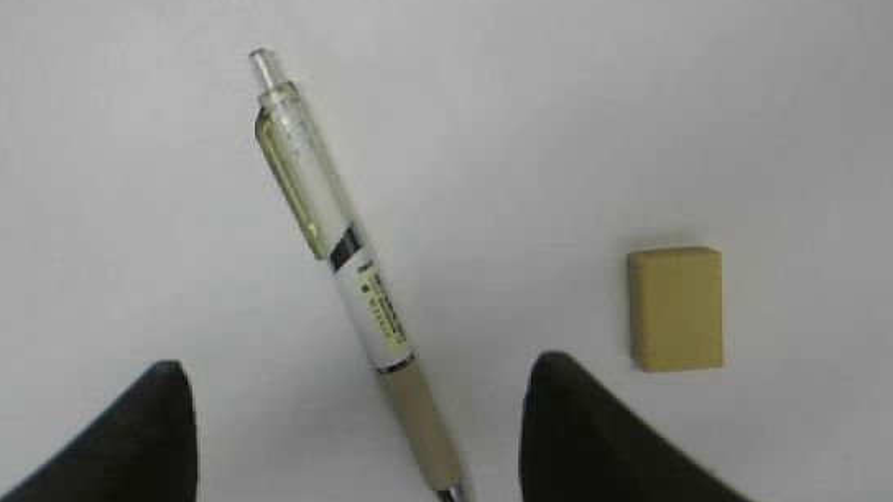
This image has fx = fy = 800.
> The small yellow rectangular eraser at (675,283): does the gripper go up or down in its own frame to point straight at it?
down
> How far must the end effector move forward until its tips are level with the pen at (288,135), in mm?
109 mm
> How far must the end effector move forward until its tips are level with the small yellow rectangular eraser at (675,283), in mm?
86 mm
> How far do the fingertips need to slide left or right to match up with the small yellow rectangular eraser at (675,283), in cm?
right by 8.3 cm
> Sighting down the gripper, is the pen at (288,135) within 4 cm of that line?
yep
